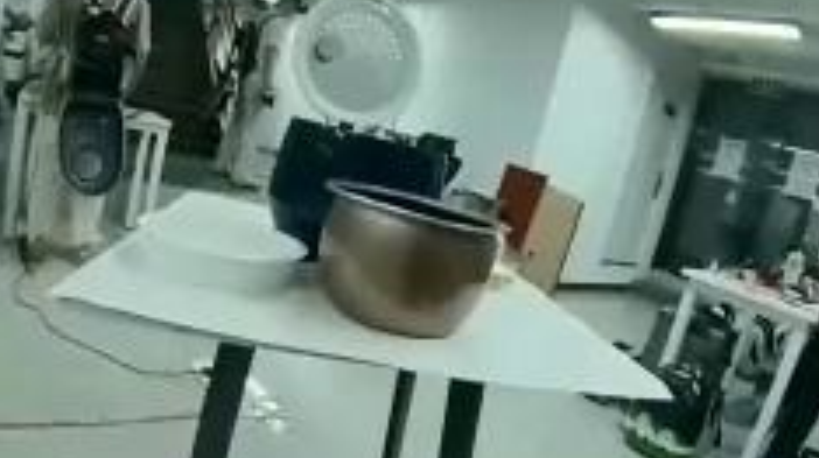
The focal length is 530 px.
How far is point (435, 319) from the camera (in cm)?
57.8
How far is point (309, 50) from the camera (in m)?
0.92
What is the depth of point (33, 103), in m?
2.13
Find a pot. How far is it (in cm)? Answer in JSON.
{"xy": [411, 260], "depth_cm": 55.0}
